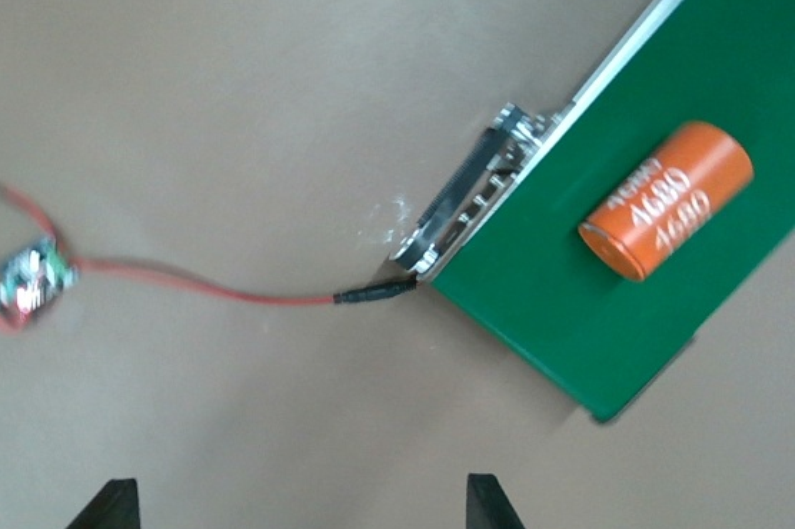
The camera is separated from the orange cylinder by 29.9 cm.
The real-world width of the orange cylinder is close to 4.6 cm.
